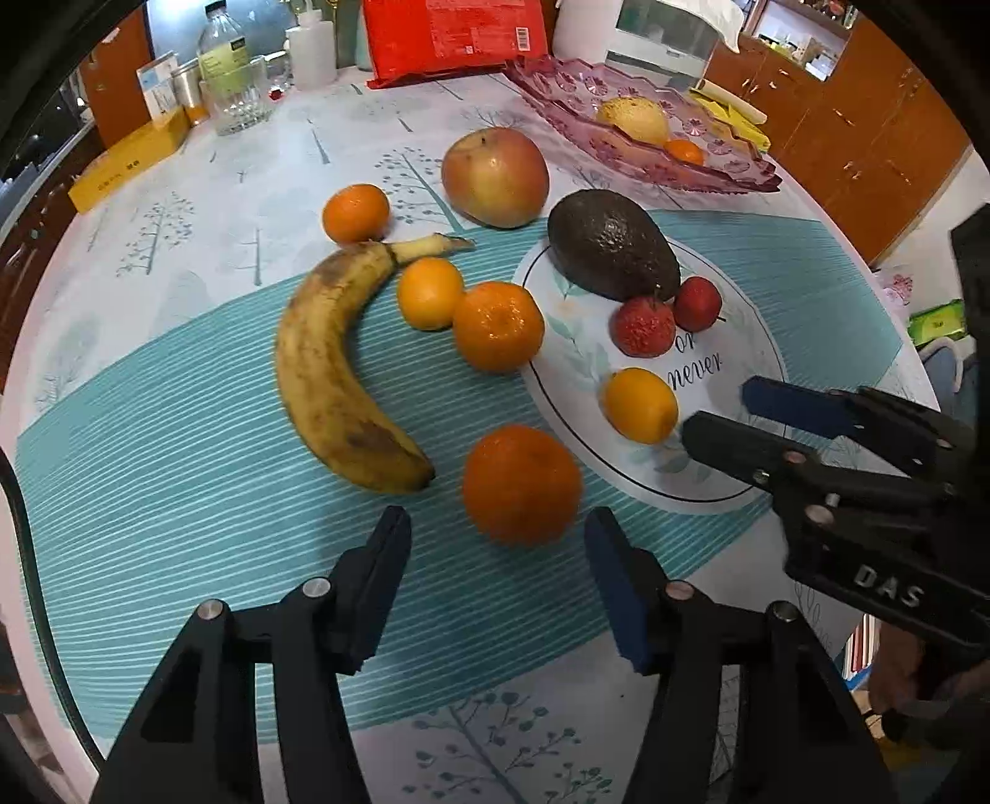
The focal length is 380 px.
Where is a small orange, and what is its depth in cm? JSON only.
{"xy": [520, 490], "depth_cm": 12.1}
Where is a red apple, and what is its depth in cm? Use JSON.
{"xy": [496, 180], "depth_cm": 18.1}
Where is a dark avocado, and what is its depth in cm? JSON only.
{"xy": [610, 247], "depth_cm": 17.3}
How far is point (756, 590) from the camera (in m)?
0.152
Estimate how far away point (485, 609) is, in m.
0.139
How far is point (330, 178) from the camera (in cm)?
23.0
